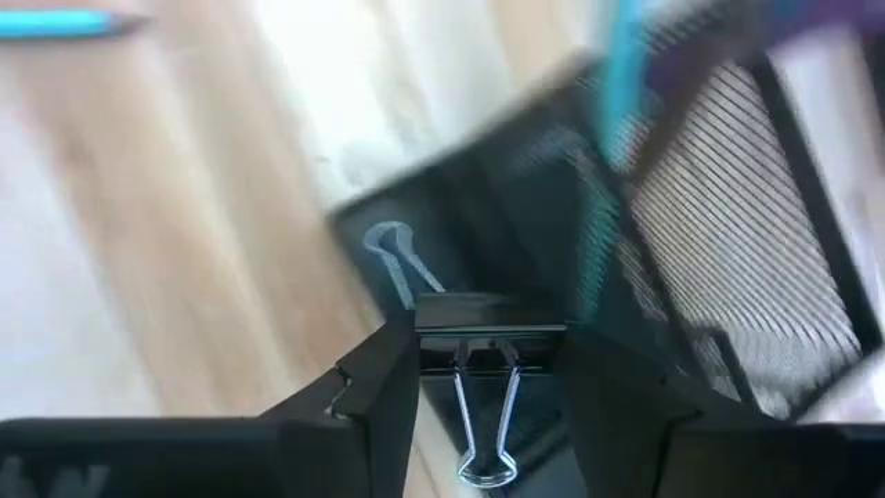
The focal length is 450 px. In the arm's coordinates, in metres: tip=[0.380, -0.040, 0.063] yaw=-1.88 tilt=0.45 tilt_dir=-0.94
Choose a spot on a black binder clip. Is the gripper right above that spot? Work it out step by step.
Black binder clip: at (487, 329)
Where the gripper would land: (486, 327)
Offset right in the picture ≈ -0.004 m
Offset up in the picture ≈ 0.002 m
Picture right, in the arm's axes = (cos(yaw), sin(yaw)) = (cos(-1.88), sin(-1.88)) = (-0.304, -0.953)
Picture up, in the arm's axes = (-sin(yaw), cos(yaw)) = (0.953, -0.304)
Move = offset right × picture right + offset up × picture up = -0.004 × (-0.304, -0.953) + 0.002 × (0.953, -0.304) = (0.003, 0.003) m
New position = tip + move = (0.380, -0.040) + (0.003, 0.003) = (0.383, -0.037) m
Length of the move = √(0.003² + 0.003²) = 0.004 m
Lined up (within 0.02 m)? 0.004 < 0.02, so yes
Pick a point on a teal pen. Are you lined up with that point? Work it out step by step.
Teal pen: at (617, 125)
Where the gripper would land: (486, 327)
Offset right in the picture ≈ 0.030 m
Offset up in the picture ≈ 0.050 m
Picture right, in the arm's axes = (cos(yaw), sin(yaw)) = (cos(-1.88), sin(-1.88)) = (-0.304, -0.953)
Picture up, in the arm's axes = (-sin(yaw), cos(yaw)) = (0.953, -0.304)
Move = offset right × picture right + offset up × picture up = 0.030 × (-0.304, -0.953) + 0.050 × (0.953, -0.304) = (0.039, -0.044) m
New position = tip + move = (0.380, -0.040) + (0.039, -0.044) = (0.419, -0.084) m
Length of the move = √(0.039² + (-0.044)²) = 0.059 m
Lined up (within 0.02 m)? 0.059 ≥ 0.02, so no
